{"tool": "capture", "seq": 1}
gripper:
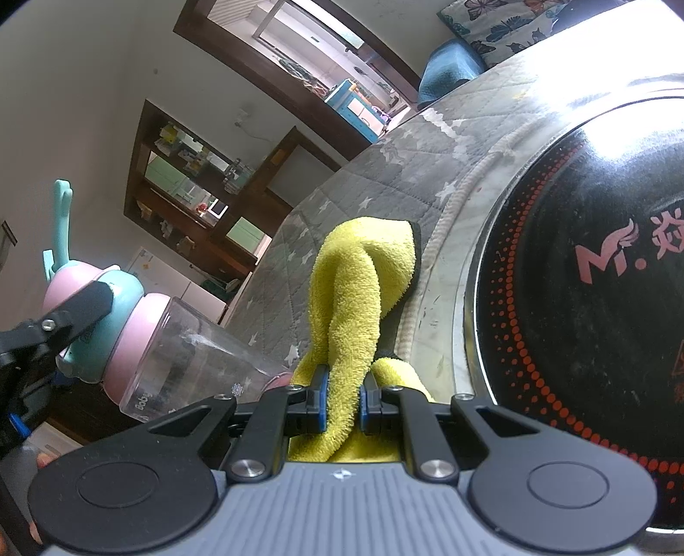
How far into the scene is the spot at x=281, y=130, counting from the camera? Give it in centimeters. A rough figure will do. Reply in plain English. 229 centimeters, roughly.
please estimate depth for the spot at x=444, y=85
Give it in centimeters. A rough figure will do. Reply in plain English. About 102 centimeters from the camera.
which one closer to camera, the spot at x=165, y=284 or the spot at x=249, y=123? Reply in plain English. Should be the spot at x=249, y=123.
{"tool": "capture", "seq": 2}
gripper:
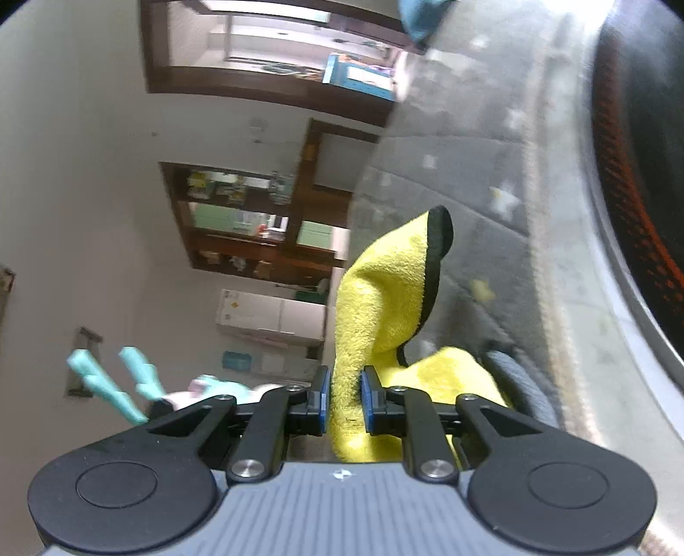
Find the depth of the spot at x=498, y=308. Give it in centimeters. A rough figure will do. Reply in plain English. Approximately 15 centimeters.
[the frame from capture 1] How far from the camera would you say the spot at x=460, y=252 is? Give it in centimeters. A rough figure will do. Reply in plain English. About 20 centimeters.
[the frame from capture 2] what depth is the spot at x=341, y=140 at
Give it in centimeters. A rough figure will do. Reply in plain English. Close to 230 centimeters.
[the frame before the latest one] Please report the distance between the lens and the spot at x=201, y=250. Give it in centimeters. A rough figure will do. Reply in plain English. The depth is 405 centimeters.
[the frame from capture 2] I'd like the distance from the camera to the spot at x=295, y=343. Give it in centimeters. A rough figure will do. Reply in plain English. The camera is 412 centimeters from the spot at x=295, y=343.
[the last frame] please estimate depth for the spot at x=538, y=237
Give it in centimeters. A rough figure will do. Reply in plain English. It's about 12 centimeters away.
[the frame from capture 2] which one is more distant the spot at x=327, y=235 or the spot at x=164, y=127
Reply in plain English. The spot at x=327, y=235 is farther.
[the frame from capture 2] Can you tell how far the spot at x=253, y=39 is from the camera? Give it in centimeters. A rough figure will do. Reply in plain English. It's about 305 centimeters away.
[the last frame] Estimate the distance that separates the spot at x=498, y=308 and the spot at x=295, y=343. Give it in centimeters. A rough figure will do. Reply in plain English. Somewhere around 411 centimeters.
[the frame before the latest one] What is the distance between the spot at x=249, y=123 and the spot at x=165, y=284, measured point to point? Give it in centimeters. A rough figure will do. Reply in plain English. Around 228 centimeters.
